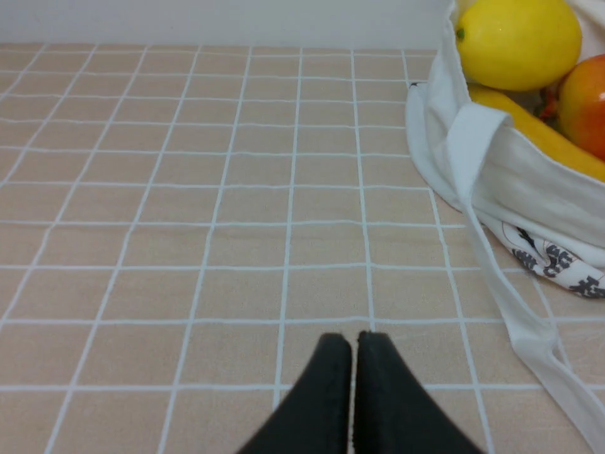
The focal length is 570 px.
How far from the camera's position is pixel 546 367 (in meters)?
0.263

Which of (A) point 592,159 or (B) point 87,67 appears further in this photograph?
(B) point 87,67

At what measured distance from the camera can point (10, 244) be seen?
1.128 ft

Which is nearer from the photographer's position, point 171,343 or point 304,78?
point 171,343

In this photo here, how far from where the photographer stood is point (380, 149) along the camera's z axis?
1.367 ft

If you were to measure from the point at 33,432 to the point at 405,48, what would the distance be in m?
0.443

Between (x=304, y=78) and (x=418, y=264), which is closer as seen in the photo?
(x=418, y=264)

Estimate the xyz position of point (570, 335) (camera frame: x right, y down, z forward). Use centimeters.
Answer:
(13.8, 5.6, 28.5)

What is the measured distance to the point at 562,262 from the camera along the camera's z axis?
0.299 metres

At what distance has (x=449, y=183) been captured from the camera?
0.366 m

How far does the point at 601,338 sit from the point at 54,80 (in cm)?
45.2

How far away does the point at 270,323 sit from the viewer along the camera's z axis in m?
0.297

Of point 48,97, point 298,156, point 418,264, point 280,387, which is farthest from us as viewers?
point 48,97

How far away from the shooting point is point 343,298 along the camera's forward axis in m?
0.309

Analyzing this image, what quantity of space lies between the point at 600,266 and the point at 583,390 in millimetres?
75

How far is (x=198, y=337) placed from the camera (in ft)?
0.955

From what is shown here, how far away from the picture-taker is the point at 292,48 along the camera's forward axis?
543mm

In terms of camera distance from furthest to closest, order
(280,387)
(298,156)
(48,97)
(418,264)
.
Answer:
(48,97), (298,156), (418,264), (280,387)

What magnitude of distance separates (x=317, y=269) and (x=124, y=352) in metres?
0.110

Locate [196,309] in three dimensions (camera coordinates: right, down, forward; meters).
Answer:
(-0.056, 0.044, 0.305)

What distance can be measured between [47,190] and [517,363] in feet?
0.998

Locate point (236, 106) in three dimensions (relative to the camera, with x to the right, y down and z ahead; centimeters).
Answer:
(-5.3, -9.7, 46.3)

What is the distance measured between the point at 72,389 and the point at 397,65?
0.383 m
